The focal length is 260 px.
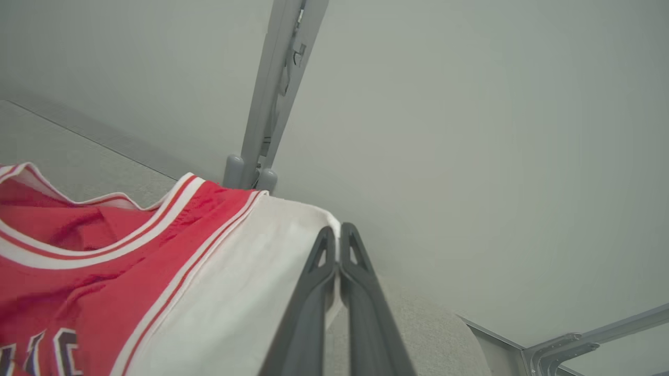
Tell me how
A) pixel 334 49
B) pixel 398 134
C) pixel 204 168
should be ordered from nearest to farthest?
pixel 334 49 < pixel 398 134 < pixel 204 168

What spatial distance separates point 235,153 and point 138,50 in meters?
0.264

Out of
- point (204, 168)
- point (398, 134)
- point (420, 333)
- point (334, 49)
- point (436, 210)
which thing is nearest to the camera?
point (420, 333)

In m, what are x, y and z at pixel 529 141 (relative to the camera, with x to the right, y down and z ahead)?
(0.331, -0.077, 0.428)

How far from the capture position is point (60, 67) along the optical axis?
0.542 metres

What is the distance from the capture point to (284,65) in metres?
0.459

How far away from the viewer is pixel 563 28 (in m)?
0.332

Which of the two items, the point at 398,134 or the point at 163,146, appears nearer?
the point at 398,134

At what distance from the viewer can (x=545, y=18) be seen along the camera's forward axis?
0.331 meters

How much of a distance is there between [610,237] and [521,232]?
16.2 cm

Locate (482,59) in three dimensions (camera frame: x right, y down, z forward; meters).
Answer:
(0.224, -0.190, 0.380)

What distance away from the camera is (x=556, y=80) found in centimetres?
36.9

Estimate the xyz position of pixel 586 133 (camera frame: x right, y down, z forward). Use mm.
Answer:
(405, -86, 397)

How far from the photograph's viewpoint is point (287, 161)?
583 millimetres

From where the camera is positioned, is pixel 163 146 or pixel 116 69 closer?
pixel 116 69

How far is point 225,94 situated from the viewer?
1.662 feet

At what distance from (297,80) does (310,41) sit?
6.9 centimetres

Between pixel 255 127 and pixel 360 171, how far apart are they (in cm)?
23.8

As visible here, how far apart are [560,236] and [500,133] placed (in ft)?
0.911

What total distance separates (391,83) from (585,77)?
0.278 meters

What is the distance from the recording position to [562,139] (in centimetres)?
41.3

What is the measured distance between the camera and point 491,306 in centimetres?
69.7
